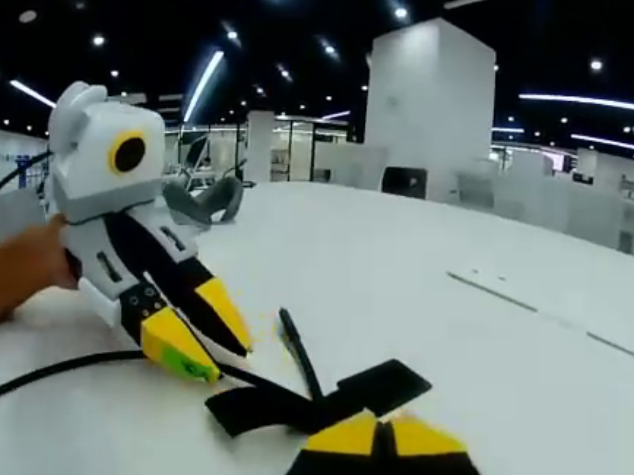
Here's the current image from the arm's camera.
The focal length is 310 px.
Is pixel (513, 255) less than 0.8 metres from the camera? Yes.
Tell me the distance between the camera and pixel (225, 462). 0.10 metres.
Looking from the camera, how much further away is pixel (430, 179) than pixel (189, 198)? 2.18 metres.
Please tell me the depth of pixel (399, 165) as seen from the camera. 2.96 metres.
Calculate the distance from pixel (430, 179) to pixel (225, 462). 2.87 metres.
